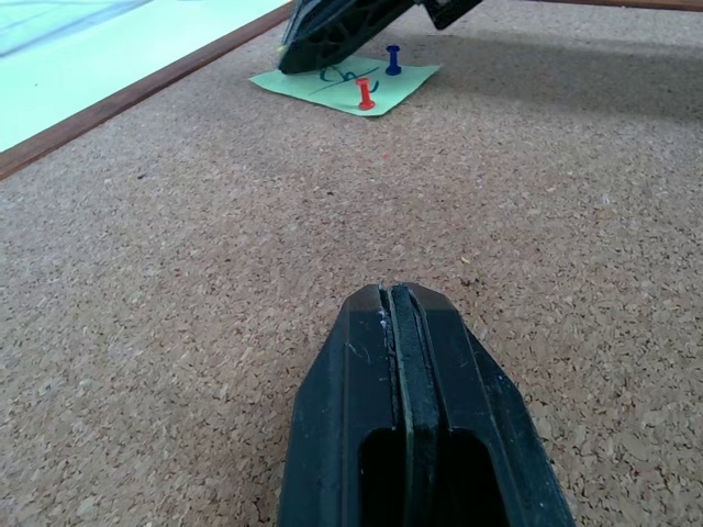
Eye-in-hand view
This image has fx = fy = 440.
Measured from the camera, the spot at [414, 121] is 178 mm away.
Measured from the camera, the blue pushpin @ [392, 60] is 209 mm away.
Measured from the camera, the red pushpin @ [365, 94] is 189 mm away.
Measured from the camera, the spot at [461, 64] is 211 mm away.
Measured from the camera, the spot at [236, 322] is 116 mm away.
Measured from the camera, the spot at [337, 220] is 140 mm away.
